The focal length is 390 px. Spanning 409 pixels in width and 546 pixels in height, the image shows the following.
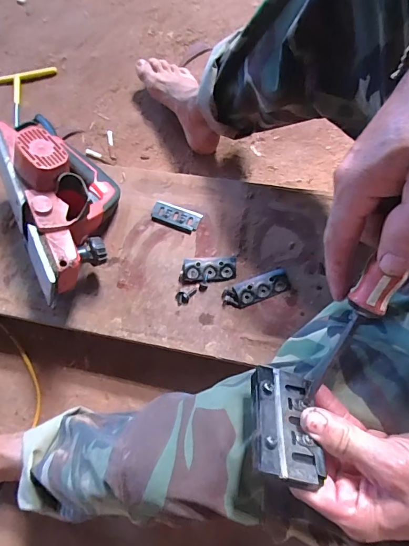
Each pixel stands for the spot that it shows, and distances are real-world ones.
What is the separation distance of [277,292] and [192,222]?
0.567 ft

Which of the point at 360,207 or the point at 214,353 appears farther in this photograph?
the point at 214,353

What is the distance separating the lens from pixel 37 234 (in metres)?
0.51

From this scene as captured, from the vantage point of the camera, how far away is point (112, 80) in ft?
2.56

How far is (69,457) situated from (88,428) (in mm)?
31

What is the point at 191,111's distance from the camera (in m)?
0.66

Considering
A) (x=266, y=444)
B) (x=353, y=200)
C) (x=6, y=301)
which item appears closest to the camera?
(x=353, y=200)

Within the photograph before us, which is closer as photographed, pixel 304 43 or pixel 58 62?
pixel 304 43

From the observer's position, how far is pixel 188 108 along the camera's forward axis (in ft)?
2.17

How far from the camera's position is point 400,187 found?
221 millimetres

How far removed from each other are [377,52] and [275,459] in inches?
15.23

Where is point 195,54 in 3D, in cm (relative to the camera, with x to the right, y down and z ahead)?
(-1.8, -44.3, 78.5)

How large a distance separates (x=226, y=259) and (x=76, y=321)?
0.25m

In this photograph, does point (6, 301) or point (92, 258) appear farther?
point (6, 301)

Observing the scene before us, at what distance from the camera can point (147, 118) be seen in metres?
0.76

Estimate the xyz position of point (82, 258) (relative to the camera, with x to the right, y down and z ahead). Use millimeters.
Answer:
(-173, -21, 547)

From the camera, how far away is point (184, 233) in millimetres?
612

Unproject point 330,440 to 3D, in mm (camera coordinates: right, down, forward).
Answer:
(87, 114, 264)

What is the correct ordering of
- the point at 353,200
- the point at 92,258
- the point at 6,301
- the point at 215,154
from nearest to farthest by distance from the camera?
the point at 353,200, the point at 92,258, the point at 6,301, the point at 215,154

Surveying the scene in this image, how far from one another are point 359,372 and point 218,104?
45.0cm

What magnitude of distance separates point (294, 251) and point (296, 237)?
0.072 feet

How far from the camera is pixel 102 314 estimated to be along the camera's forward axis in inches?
23.22

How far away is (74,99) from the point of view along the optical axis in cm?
78.4
